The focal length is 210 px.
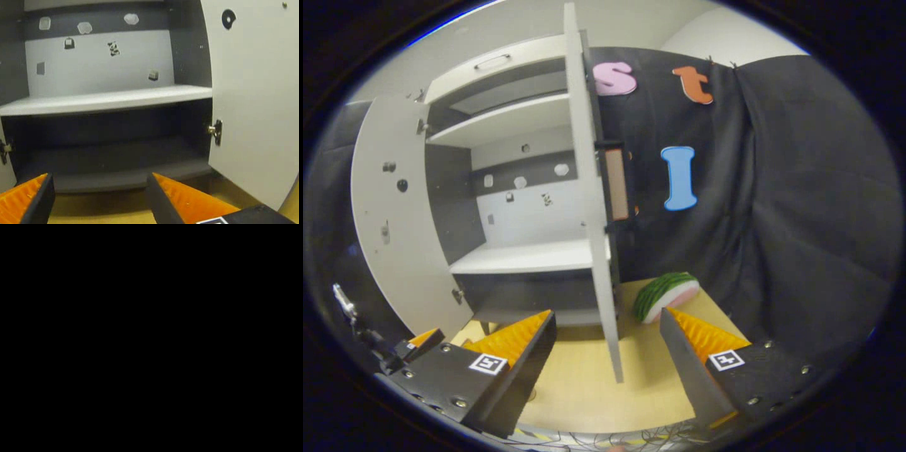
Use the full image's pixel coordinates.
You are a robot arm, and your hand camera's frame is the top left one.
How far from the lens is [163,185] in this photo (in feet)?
0.461

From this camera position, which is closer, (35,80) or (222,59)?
(222,59)

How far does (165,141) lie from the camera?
649 millimetres

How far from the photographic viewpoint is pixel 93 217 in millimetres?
466

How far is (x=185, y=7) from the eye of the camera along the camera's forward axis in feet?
1.665

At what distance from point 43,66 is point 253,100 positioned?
23.42 inches

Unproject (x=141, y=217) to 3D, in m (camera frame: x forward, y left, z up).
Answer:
(0.471, 0.002, -0.311)

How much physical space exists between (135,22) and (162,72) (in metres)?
0.218

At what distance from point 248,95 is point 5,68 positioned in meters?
0.524

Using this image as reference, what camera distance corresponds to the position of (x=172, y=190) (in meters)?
0.132

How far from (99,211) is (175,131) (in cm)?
38.5

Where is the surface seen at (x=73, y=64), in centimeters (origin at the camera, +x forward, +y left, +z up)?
(60.8, 23.9, 17.1)

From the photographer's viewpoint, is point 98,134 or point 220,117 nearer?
point 220,117

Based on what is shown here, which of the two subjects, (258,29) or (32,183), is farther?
(258,29)

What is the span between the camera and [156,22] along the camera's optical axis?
65.1 cm

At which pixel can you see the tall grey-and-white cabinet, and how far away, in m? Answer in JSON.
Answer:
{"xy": [98, 100], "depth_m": 0.383}

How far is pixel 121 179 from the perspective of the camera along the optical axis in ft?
1.444

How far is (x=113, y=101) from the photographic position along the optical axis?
0.370m
